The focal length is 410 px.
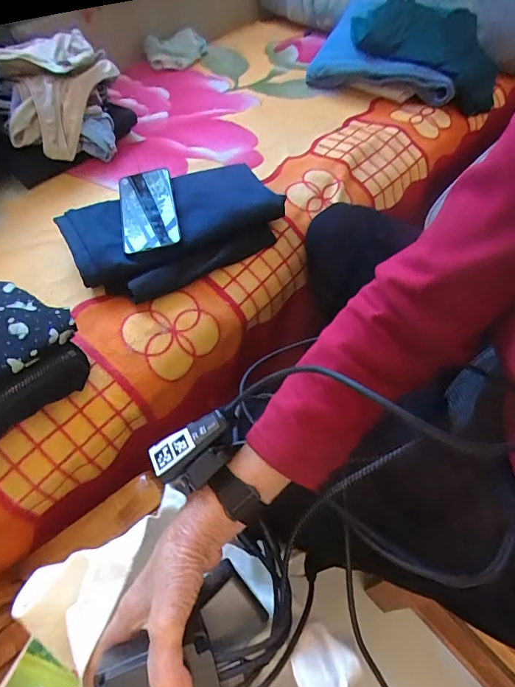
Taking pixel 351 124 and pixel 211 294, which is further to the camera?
pixel 351 124

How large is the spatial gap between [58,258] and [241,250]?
270 millimetres

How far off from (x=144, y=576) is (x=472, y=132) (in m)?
1.007

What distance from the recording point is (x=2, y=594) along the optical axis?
40.0cm

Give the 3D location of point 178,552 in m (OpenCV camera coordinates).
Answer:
(-0.055, 0.146, 0.286)

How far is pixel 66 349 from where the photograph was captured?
437mm

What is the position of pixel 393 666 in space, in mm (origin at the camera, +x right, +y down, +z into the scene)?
(221, 525, 670)

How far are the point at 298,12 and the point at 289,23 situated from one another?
40mm

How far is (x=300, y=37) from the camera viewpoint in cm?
105.5

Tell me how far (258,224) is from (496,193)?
409 mm

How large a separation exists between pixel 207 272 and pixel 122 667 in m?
0.432

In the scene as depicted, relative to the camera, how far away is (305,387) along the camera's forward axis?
1.001ft

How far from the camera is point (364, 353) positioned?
1.005 feet

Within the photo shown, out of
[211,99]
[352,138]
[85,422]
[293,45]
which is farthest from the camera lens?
[293,45]

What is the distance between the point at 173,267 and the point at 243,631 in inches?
16.25

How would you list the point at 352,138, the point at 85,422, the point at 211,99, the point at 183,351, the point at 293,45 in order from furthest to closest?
the point at 293,45, the point at 211,99, the point at 352,138, the point at 183,351, the point at 85,422

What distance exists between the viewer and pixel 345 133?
0.780 m

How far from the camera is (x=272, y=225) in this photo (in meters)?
0.616

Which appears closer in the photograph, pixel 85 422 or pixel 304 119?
pixel 85 422

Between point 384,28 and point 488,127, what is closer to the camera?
point 384,28

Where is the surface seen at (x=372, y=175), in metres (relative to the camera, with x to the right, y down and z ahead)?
(0.200, -0.292, 0.716)

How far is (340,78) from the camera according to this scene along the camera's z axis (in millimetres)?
865

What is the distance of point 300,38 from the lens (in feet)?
3.463
